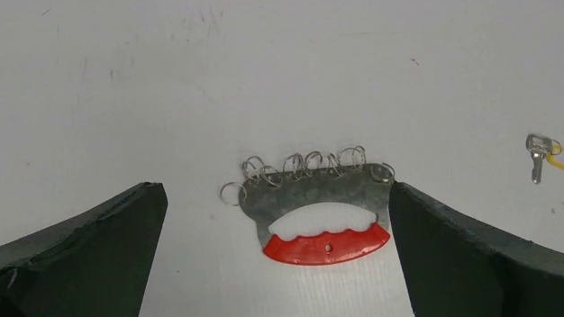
Is the key at (x=539, y=144) closer to the left or right edge of the photo?
Right.
Which way should the gripper move sideways to bump into the key at (x=539, y=144), left or right, from the camera's view?
Right.
